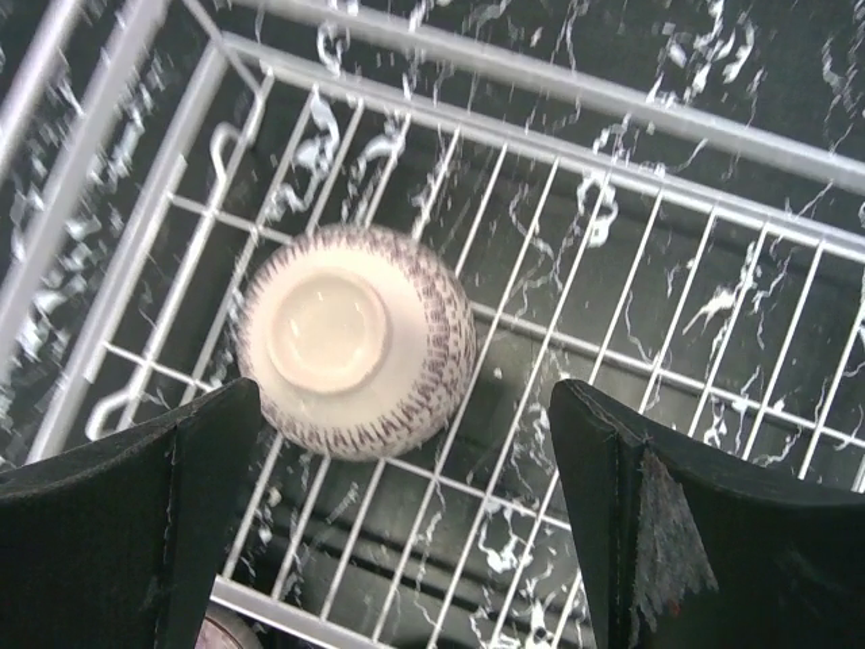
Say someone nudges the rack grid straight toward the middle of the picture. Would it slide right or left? right
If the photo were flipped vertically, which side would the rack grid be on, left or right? left
